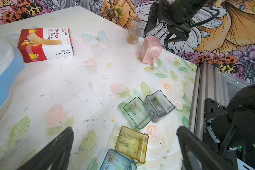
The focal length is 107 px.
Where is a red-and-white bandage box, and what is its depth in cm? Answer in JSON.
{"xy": [45, 45], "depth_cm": 31.2}
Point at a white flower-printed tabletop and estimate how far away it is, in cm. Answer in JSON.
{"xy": [77, 87], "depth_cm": 29.4}
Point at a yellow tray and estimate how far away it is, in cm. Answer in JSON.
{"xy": [131, 143], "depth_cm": 23.3}
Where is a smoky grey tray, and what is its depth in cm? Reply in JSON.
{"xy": [159, 106], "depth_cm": 30.3}
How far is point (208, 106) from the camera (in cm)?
32.8
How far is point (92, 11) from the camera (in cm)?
67.9
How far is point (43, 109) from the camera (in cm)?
24.4
